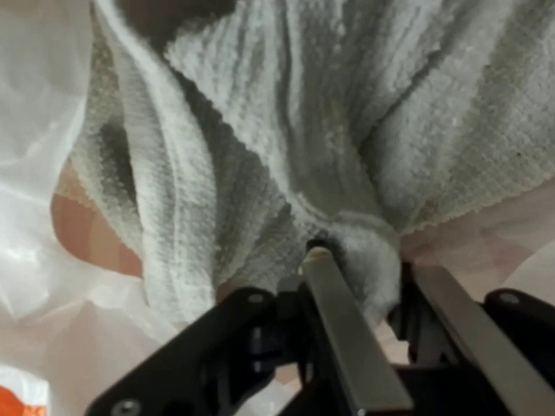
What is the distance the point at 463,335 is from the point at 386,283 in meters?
0.035

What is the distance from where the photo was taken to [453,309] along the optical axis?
11.0 cm

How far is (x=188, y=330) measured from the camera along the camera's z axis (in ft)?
0.333

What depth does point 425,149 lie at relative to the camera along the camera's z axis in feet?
0.443

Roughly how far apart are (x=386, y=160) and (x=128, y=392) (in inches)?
3.99

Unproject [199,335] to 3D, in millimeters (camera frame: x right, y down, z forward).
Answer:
(-18, 30, 99)

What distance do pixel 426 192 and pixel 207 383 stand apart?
0.094 meters

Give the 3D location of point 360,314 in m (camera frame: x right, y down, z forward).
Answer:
(0.020, 0.026, 0.102)

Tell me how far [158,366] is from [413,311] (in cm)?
8.0

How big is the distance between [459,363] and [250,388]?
0.177ft

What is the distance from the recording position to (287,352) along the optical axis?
0.119 m

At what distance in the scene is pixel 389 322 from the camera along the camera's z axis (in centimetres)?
14.6

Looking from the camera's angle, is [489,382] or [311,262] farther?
[311,262]

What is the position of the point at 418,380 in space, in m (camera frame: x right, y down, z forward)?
(0.029, 0.036, 0.088)

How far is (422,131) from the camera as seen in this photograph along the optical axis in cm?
13.3

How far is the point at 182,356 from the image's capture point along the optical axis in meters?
0.092

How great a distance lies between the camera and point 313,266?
0.126m

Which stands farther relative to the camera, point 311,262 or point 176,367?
point 311,262

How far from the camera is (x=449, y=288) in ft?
0.408

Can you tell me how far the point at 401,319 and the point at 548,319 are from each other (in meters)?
0.042

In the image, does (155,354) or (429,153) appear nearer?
(155,354)
